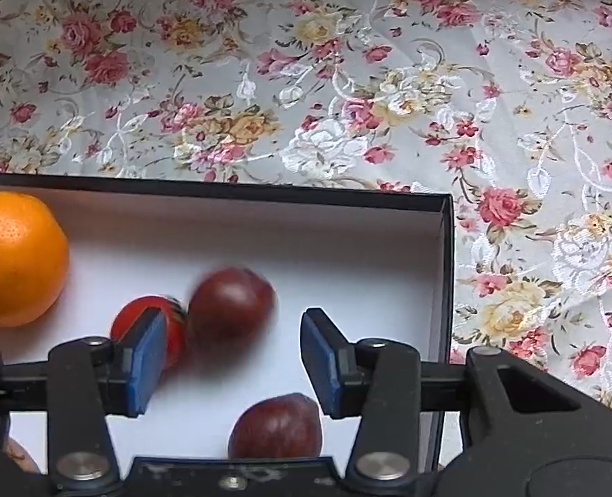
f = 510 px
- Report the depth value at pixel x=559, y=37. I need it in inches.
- 11.0 in
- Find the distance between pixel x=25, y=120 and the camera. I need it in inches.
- 12.1 in
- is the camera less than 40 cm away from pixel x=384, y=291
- yes
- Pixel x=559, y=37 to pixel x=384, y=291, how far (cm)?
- 20.5 cm
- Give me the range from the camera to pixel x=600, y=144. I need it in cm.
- 24.5 cm
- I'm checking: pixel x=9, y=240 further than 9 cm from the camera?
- yes
